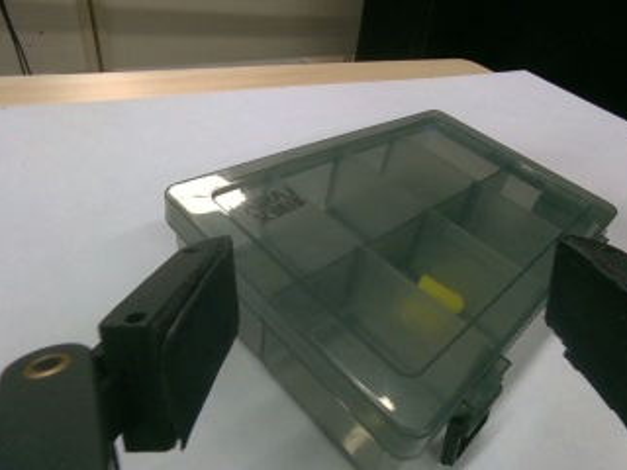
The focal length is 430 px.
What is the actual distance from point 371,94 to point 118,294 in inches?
12.08

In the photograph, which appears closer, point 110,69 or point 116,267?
point 116,267

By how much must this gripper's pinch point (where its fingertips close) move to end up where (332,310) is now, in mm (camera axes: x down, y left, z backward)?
(18, 13, -29)

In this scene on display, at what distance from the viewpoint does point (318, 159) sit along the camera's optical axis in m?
0.220

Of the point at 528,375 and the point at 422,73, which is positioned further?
the point at 422,73

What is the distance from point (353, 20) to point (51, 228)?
170.8cm

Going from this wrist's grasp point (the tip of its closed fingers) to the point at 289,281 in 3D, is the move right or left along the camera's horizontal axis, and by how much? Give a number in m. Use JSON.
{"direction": "left", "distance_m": 0.028}

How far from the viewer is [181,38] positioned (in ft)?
4.623

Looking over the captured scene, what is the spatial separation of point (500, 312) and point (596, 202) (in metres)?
0.123

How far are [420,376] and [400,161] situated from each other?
140mm

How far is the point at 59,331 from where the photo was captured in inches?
6.80

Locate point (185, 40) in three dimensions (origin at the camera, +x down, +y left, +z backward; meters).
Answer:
(-0.634, 0.413, -1.419)

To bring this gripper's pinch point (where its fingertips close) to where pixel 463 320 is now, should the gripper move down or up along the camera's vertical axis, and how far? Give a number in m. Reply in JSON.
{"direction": "down", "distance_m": 0.022}

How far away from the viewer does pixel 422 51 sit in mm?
1354

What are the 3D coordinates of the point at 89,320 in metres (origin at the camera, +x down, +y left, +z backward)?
(0.034, 0.089, -0.178)

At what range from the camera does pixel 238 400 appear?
0.525ft

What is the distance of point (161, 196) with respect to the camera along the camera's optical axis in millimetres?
245

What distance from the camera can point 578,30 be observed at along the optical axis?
2.924ft

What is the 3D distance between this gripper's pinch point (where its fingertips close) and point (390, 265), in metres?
0.053

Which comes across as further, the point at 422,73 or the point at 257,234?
the point at 422,73

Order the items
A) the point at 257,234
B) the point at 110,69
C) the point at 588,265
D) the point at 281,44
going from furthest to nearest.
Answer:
the point at 281,44 > the point at 110,69 > the point at 257,234 > the point at 588,265

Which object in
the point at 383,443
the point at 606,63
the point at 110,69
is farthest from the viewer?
the point at 110,69

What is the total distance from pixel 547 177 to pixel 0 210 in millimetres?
288

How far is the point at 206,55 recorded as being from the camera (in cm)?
148.4

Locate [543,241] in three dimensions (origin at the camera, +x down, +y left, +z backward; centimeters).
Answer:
(0.3, -10.7, -18.9)

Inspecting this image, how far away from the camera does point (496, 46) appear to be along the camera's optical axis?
111.4 cm

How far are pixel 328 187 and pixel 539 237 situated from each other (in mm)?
103
